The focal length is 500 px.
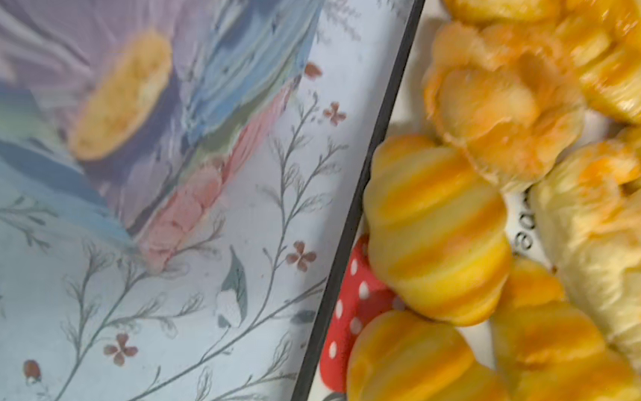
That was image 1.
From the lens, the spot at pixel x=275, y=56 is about 7 inches away.
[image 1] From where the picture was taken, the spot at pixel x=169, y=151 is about 5 inches away.
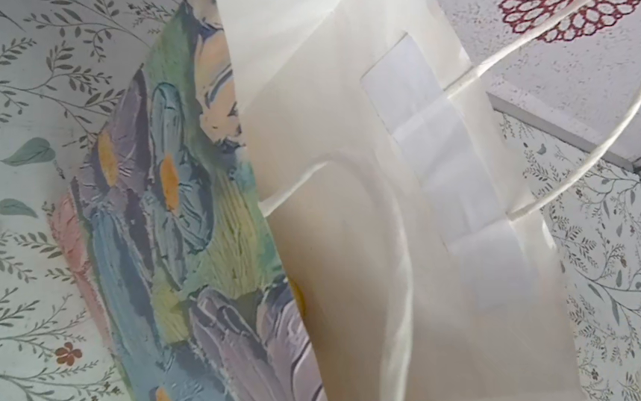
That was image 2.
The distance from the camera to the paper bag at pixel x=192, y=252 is 7 inches.
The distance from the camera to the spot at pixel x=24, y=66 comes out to 15 inches.
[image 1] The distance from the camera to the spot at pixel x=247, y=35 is 5 inches.
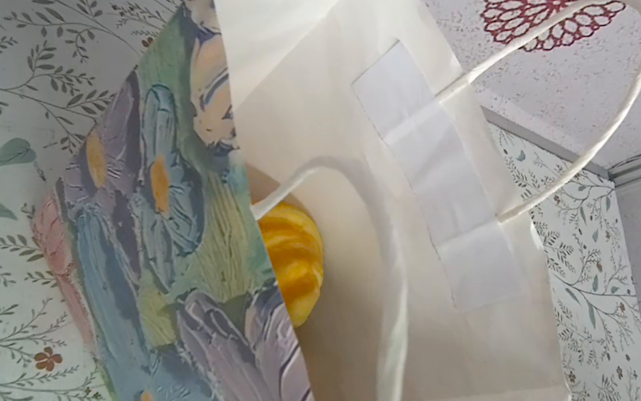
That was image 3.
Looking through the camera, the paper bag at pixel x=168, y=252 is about 8 inches away.
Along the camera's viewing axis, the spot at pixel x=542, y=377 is 9 inches out.
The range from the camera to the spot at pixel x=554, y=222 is 29 inches.
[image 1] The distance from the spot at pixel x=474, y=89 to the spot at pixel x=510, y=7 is 3 inches.
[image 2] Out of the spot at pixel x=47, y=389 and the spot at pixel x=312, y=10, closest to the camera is the spot at pixel x=312, y=10.
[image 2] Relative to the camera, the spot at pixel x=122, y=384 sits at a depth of 14 inches.
